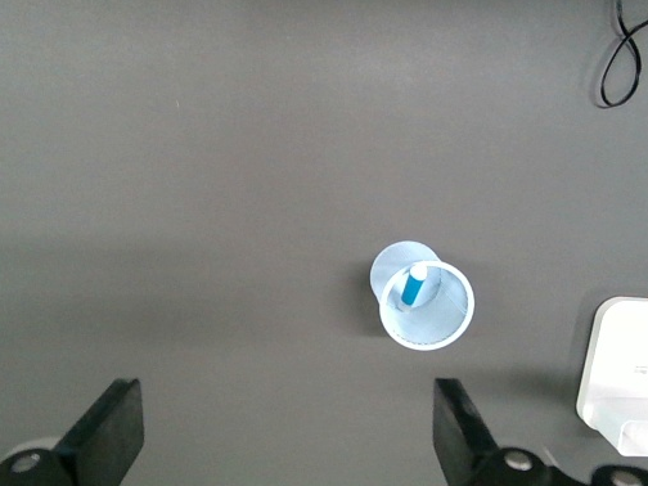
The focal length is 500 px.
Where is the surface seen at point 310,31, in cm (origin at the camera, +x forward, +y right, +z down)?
(50.1, -1.4, -21.8)

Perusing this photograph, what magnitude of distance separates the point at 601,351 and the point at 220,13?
574mm

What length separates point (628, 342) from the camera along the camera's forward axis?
0.599 m

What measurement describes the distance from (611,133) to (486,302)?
0.233 m

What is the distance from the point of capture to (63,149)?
0.513 meters

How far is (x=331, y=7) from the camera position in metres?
0.496

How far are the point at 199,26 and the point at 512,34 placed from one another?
325mm

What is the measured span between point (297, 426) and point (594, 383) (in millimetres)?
361

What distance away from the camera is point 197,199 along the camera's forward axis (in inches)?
21.11

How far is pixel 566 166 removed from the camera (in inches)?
21.87

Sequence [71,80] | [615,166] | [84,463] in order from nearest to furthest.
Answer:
[84,463], [71,80], [615,166]

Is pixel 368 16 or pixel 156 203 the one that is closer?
pixel 368 16

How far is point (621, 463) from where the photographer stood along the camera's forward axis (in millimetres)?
660

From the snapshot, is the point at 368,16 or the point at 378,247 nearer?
the point at 368,16

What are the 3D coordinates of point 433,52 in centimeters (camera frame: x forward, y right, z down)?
(51.4, 11.5, -20.0)

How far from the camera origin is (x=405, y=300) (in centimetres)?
54.1

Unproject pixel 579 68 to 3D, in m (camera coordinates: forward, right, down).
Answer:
(0.529, 0.274, -0.187)

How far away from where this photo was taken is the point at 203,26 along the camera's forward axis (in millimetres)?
492

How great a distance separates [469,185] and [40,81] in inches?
18.46

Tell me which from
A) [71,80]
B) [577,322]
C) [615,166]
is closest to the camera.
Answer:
[71,80]

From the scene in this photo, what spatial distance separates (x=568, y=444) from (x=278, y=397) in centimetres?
37.5

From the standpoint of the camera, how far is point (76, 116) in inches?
19.89
